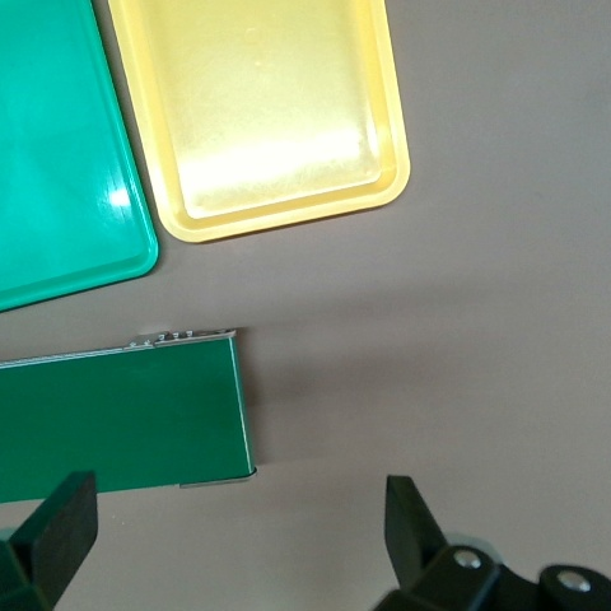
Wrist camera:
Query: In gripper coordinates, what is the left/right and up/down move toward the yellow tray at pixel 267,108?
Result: right: 0.4 cm, then up: 22.7 cm
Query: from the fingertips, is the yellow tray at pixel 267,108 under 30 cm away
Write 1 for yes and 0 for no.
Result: 0
